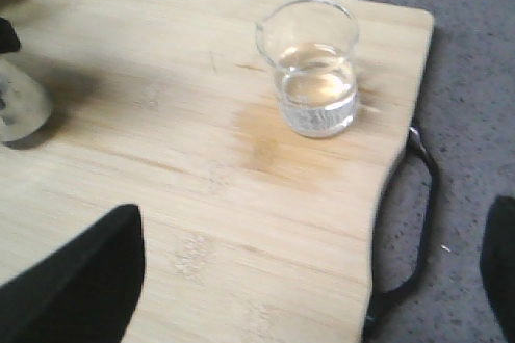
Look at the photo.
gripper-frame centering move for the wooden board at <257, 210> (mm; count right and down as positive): -30, 70
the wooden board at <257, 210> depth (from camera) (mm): 252
